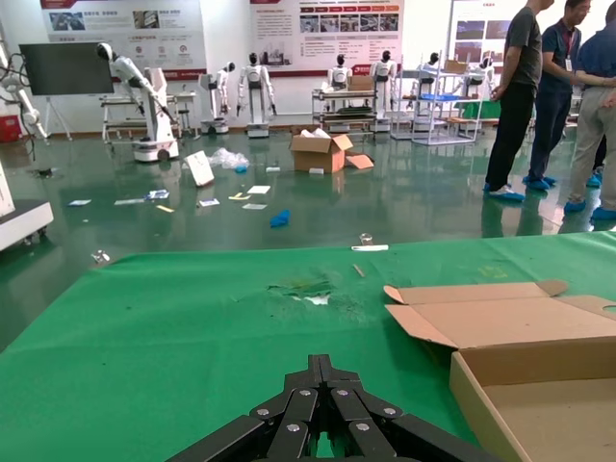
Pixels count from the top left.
[INFO] 3D dist the surface at (262,106) to the surface at (297,220): 10.5 ft
[INFO] straight-line distance the surface at (20,246) to the surface at (302,101): 13.9 ft
[INFO] Euclidean the surface at (215,55)–the surface at (85,231): 11.7 ft
[INFO] closer to viewer the surface at (262,106) vs the surface at (20,246): The surface at (20,246)
[INFO] the surface at (215,55) depth: 17.1 ft
[INFO] the surface at (85,231) camera range: 8.6 ft
[INFO] the surface at (302,101) or the surface at (257,223) nearer camera: The surface at (257,223)
